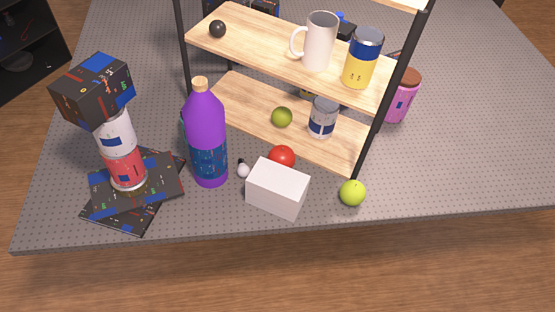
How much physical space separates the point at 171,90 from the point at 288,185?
0.536 m

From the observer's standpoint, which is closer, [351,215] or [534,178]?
[351,215]

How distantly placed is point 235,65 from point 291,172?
0.532m

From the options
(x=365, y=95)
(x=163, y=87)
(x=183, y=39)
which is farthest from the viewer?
(x=163, y=87)

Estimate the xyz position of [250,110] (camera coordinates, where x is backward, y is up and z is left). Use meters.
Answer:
(-1.080, 0.135, 0.080)

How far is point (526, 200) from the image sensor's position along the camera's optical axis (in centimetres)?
96.4

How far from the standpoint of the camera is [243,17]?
95.6 cm

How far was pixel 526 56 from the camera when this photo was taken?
1.373 meters

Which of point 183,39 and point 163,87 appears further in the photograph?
point 163,87

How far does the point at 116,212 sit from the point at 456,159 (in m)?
0.904

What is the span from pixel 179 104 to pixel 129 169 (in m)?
0.354

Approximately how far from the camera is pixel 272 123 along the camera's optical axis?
1.054 meters

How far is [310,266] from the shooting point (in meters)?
1.701

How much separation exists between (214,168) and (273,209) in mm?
169

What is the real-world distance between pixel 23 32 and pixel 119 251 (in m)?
1.535

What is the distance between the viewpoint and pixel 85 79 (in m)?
0.612

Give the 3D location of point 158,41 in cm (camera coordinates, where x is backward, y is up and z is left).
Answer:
(-126.9, 40.0, 41.3)

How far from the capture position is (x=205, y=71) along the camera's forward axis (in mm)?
1189

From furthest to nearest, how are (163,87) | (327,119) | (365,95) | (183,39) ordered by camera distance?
1. (163,87)
2. (327,119)
3. (183,39)
4. (365,95)

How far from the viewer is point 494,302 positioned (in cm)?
166.0

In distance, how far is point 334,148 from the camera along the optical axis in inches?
39.90

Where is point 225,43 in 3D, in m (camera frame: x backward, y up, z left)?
(-0.880, 0.271, 0.126)
